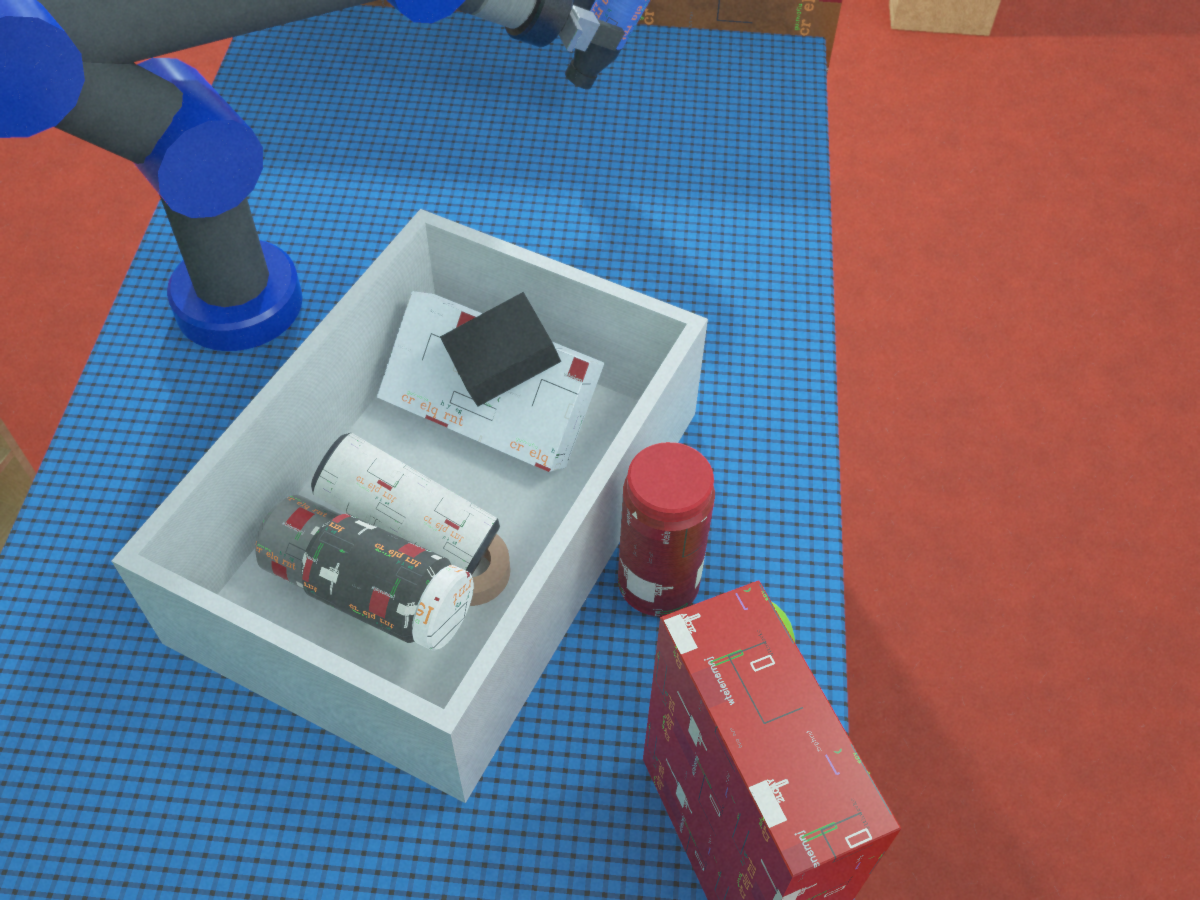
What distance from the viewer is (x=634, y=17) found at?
1.118 meters

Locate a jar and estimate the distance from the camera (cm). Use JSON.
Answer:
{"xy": [664, 527], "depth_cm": 79.6}

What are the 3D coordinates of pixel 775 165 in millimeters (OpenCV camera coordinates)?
(177, -288, 1203)

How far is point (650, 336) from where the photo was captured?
3.105 feet

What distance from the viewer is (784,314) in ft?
3.555

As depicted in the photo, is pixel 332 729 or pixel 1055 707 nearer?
pixel 332 729

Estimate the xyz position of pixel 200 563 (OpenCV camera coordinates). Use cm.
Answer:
(-28.9, 8.2, 86.2)

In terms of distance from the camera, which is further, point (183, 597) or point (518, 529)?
point (518, 529)

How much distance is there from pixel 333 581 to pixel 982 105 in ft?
7.037

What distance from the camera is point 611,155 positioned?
1207mm

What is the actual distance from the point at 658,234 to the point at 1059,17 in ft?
6.563

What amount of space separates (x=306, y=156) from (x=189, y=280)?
0.220 metres

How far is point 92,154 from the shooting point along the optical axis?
2.372 metres

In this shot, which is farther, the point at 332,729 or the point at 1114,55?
the point at 1114,55

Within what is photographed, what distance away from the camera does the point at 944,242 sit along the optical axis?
2.268 m

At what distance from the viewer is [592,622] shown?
2.941 ft

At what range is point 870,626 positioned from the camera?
5.855 ft

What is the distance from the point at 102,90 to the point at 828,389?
0.613 m
